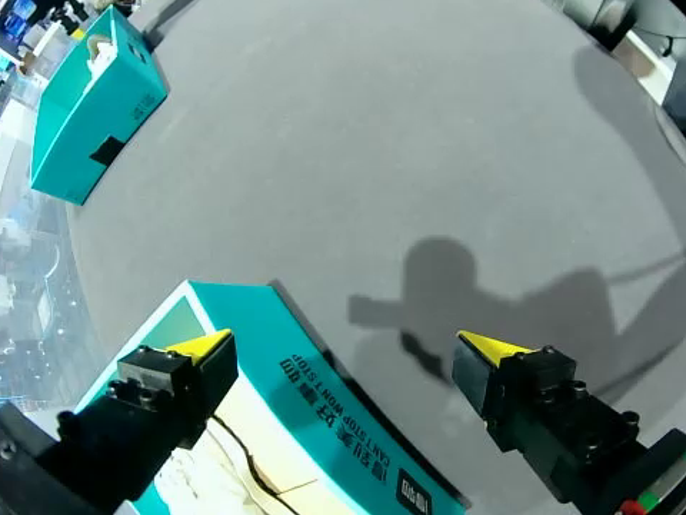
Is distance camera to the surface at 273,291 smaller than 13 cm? no
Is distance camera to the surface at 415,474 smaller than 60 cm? yes
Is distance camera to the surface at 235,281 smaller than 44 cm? yes
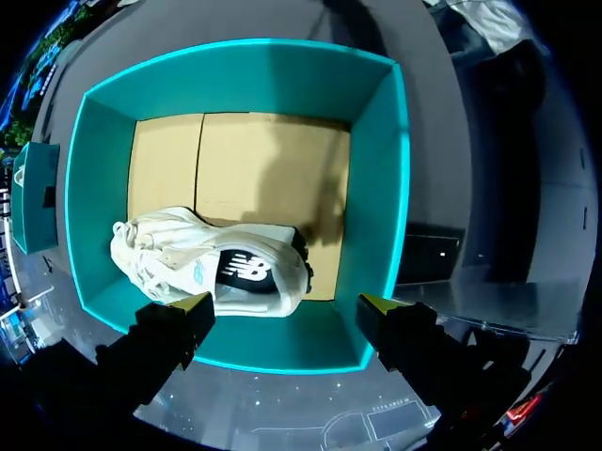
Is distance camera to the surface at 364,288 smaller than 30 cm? yes
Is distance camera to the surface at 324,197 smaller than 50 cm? yes
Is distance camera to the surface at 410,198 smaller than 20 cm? no
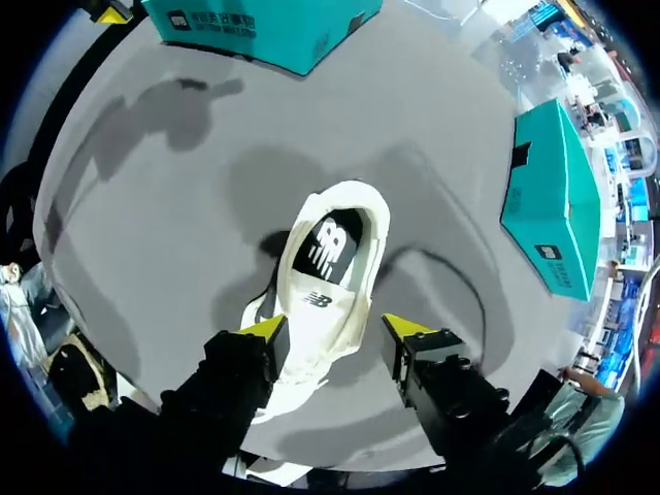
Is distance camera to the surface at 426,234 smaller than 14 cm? no
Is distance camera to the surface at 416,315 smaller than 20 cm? no
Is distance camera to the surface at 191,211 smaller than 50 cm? yes
